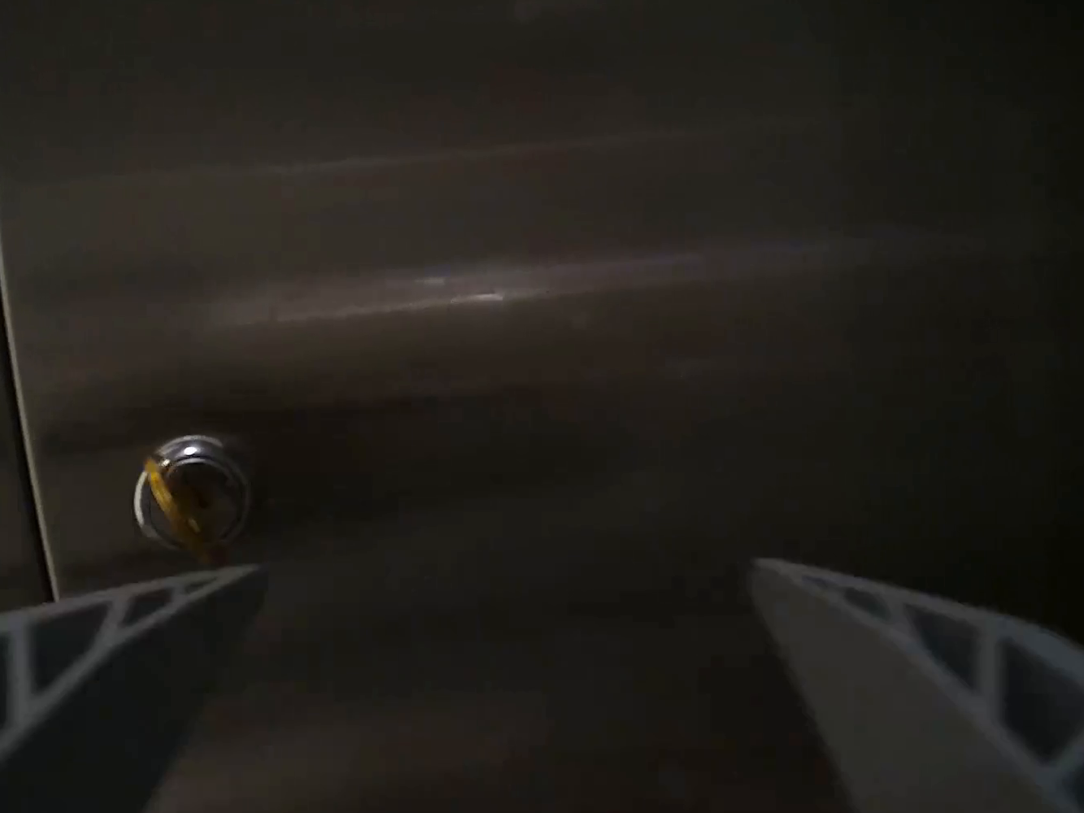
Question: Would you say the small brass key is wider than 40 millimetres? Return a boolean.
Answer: False

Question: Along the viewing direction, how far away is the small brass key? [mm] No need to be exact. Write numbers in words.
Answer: One hundred thirty-five millimetres.

